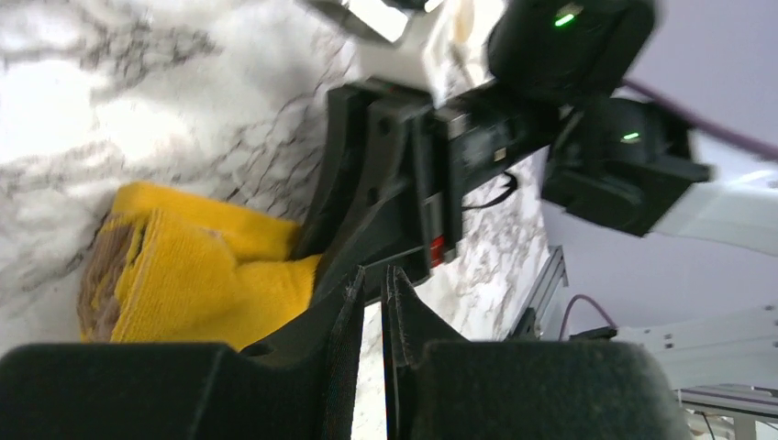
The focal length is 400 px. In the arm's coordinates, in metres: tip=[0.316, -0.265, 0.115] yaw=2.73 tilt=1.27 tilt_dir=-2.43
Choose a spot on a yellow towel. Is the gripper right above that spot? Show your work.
Yellow towel: pixel (193, 279)
Spot straight below the gripper: (259, 277)
Offset right in the image: about -0.034 m
Offset up in the image: about -0.002 m
Image right, in the arm's axes = (cos(yaw), sin(yaw)) = (cos(2.73), sin(2.73)) = (-0.916, 0.400)
Image up, in the arm's axes = (-sin(yaw), cos(yaw)) = (-0.400, -0.916)
Move = offset right * image right + offset up * image up = -0.034 * (-0.916, 0.400) + (-0.002) * (-0.400, -0.916) = (0.032, -0.012) m
Target = tip + move = (0.316, -0.265) + (0.032, -0.012) = (0.348, -0.277) m
Length of the move = sqrt(0.032^2 + (-0.012)^2) = 0.034 m
Lined up (within 0.02 m)? 0.034 >= 0.02, so no
